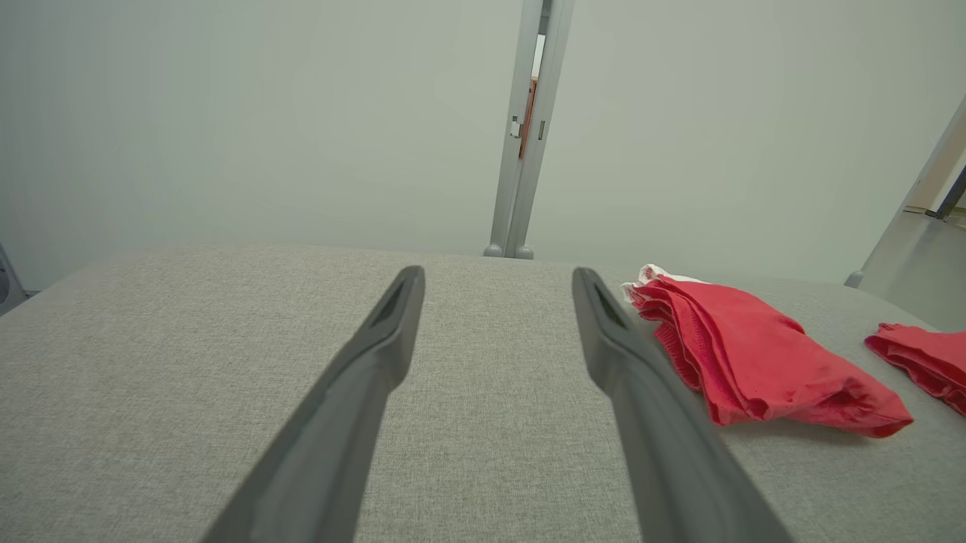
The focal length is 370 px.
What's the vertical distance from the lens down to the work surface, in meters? 0.204m
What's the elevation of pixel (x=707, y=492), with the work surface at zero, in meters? 0.154m
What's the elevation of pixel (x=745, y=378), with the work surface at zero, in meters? 0.033m
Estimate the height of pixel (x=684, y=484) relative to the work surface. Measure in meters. 0.153m
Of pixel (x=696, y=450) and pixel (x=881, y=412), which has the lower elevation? pixel (x=881, y=412)
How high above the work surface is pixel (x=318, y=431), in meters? 0.148m
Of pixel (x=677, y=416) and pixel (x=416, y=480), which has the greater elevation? pixel (x=677, y=416)
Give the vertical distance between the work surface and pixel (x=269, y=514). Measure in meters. 0.147m
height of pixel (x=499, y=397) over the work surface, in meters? 0.000m
